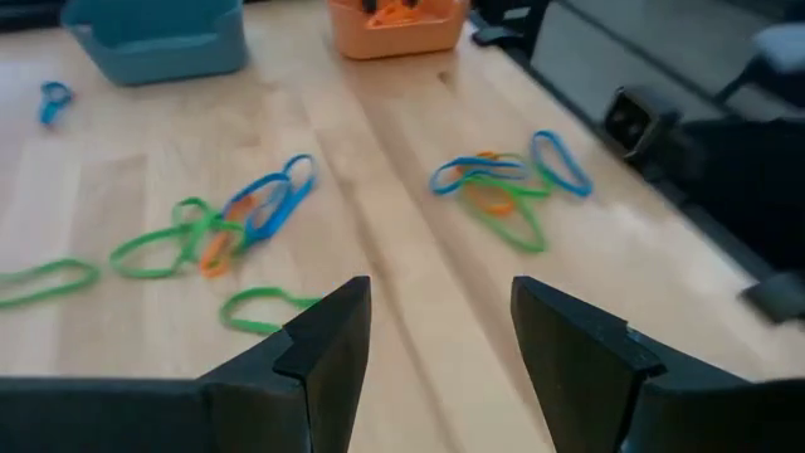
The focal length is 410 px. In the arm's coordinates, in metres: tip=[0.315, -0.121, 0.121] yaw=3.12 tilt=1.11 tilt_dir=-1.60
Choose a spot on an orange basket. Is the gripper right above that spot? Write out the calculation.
Orange basket: at (404, 30)
Spot straight below the gripper: (423, 444)
Error right in the picture ≈ -0.012 m
Error up in the picture ≈ 0.378 m
Picture right, in the arm's axes = (cos(yaw), sin(yaw)) = (cos(3.12), sin(3.12)) = (-1.000, 0.022)
Picture up, in the arm's axes = (-sin(yaw), cos(yaw)) = (-0.022, -1.000)
Move = error right · picture right + error up · picture up = -0.012 · (-1.000, 0.022) + 0.378 · (-0.022, -1.000) = (0.004, -0.378) m
New position = tip + move = (0.315, -0.121) + (0.004, -0.378) = (0.319, -0.499) m
Length of the move = √(0.004² + (-0.378)²) = 0.378 m
Lined up (within 0.02 m)? 0.378 ≥ 0.02, so no
